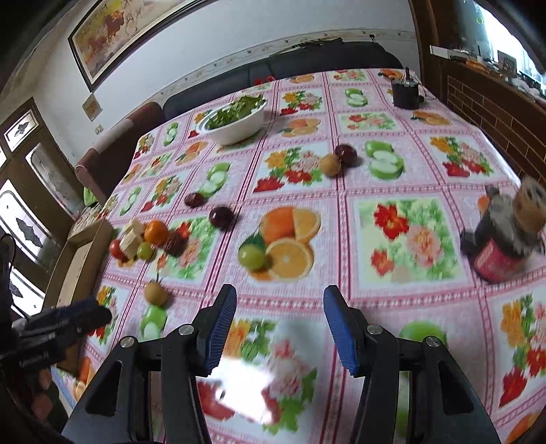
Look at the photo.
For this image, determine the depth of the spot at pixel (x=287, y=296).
About 0.167 metres.
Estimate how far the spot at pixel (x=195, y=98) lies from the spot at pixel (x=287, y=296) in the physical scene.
About 1.689 metres.
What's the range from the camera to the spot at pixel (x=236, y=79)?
About 1.166 metres.
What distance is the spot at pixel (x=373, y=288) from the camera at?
About 0.149 metres.
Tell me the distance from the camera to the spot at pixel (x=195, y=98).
About 1.277 metres.
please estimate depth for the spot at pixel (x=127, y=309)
About 0.204 metres.
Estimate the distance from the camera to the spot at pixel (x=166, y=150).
About 0.484 metres.
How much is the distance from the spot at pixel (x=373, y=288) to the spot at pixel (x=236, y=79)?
About 1.569 metres.
